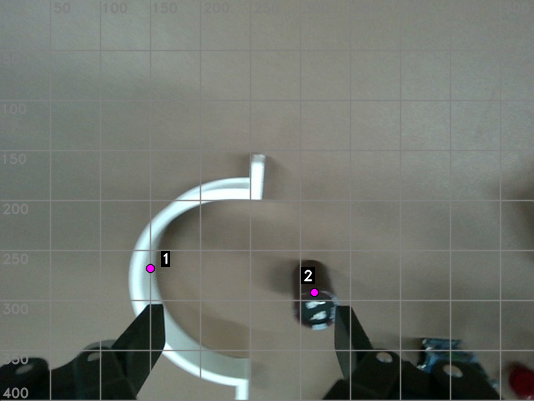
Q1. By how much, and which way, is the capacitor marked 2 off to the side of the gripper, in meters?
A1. 0.038 m right, more or less.

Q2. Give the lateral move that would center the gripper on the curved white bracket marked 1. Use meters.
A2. Just about 0.080 m left.

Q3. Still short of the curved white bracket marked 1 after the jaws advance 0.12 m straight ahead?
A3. no

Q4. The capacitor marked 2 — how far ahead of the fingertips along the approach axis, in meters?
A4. Estimated 0.041 m.

